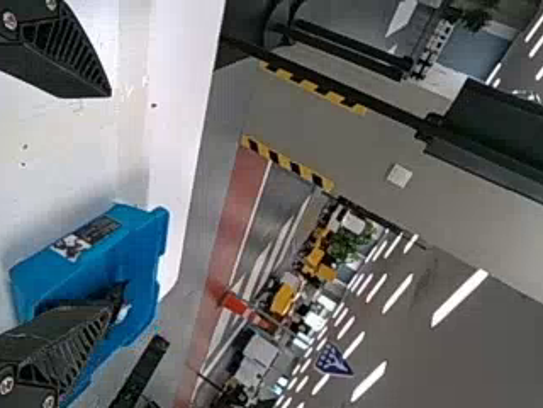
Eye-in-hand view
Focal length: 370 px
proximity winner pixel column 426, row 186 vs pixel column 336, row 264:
pixel column 426, row 186
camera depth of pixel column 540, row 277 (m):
2.32
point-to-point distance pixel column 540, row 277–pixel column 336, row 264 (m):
8.02
